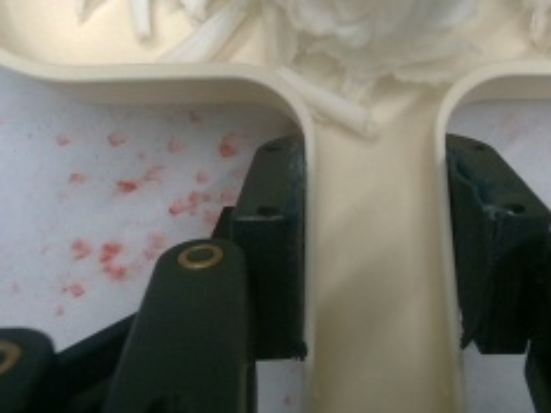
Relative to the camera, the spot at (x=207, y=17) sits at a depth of 4.3 in.
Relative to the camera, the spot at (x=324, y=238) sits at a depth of 4.0 in.
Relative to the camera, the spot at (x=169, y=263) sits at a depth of 2.7 in.
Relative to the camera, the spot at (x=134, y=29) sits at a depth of 4.4 in.
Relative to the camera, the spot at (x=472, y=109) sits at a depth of 4.2 in.
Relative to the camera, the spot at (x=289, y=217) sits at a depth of 2.8 in.
